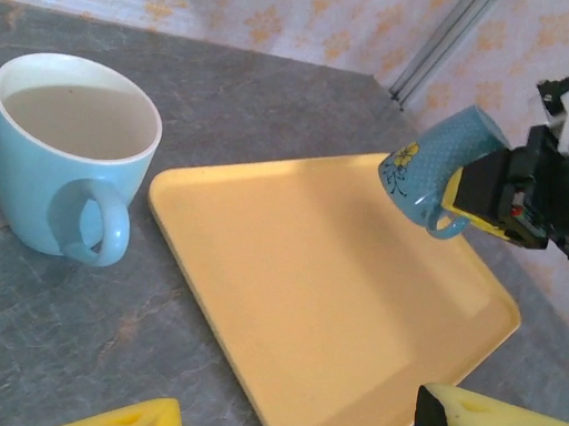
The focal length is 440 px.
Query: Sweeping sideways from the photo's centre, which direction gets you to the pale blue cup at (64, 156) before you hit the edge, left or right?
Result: Left.
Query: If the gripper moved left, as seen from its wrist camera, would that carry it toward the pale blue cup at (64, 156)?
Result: Yes.
